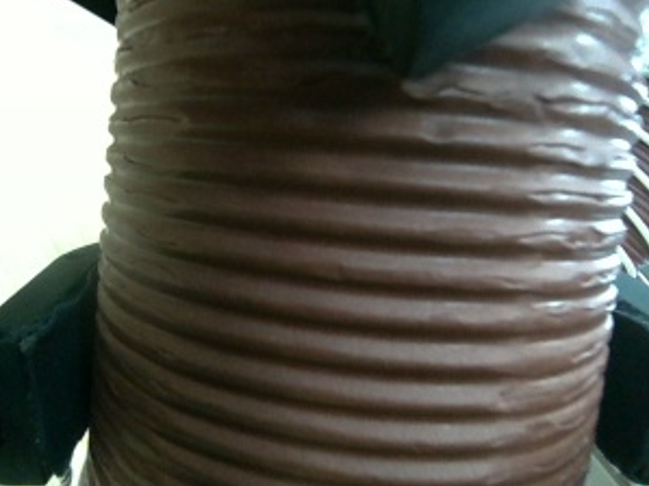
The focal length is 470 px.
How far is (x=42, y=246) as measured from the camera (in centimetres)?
19.4

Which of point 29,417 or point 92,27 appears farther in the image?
point 92,27

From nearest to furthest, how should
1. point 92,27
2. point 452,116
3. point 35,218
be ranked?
point 452,116 < point 35,218 < point 92,27

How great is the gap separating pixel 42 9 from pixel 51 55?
7.8cm

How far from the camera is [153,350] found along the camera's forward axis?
55mm

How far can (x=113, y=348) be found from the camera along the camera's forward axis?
0.06 metres

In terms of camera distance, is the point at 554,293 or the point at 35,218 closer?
the point at 554,293

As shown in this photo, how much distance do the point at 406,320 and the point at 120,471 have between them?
43 millimetres

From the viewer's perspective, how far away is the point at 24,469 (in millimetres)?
63

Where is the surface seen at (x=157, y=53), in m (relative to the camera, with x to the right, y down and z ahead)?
(-0.020, -0.023, 0.054)

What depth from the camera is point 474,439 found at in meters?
0.05

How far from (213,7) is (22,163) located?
0.22m

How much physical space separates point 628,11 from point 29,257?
8.03 inches

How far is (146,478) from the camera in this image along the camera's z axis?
0.06 m

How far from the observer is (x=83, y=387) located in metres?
0.07

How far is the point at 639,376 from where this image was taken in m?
0.07

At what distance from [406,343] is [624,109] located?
0.126ft

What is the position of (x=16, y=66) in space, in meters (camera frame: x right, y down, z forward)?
(-0.189, -0.109, 0.270)

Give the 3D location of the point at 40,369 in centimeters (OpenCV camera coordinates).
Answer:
(-3.8, 1.7, 6.0)

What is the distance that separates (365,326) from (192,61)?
35mm

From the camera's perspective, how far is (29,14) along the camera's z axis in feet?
1.10

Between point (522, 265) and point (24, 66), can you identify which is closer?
point (522, 265)

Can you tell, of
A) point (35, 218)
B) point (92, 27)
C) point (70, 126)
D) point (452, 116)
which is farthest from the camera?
point (92, 27)
